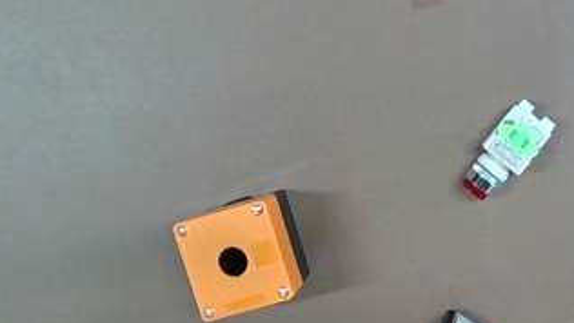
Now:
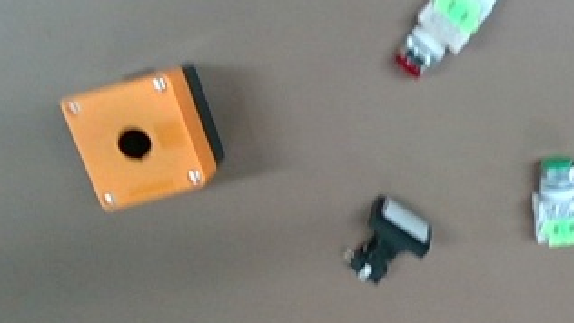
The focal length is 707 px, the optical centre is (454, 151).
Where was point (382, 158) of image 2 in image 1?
[452, 274]
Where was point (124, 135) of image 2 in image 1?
[225, 254]
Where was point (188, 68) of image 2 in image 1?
[280, 194]
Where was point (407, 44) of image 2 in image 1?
[474, 169]
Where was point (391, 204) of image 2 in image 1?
[460, 317]
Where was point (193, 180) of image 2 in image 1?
[282, 295]
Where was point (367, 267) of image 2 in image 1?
out of view
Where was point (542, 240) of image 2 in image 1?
out of view
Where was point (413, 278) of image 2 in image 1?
out of view
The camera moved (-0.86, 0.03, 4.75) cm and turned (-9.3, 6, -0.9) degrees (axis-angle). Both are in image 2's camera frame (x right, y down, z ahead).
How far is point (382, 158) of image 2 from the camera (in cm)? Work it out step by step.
In image 1: (452, 274)
Lens distortion: small
Without the rotation = (452, 274) rotated by (9.3, -6, 0.9) degrees = (377, 158)
Parallax in x = 377 − 382 = -5 px, too small to triangulate
Estimated depth ≈ 53.7 cm
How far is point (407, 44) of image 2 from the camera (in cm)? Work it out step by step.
In image 1: (474, 169)
Lens distortion: small
Without the rotation = (474, 169) rotated by (9.3, -6, 0.9) degrees = (400, 53)
Parallax in y = 53 − 44 = 9 px, too small to triangulate
Estimated depth ≈ 49.3 cm
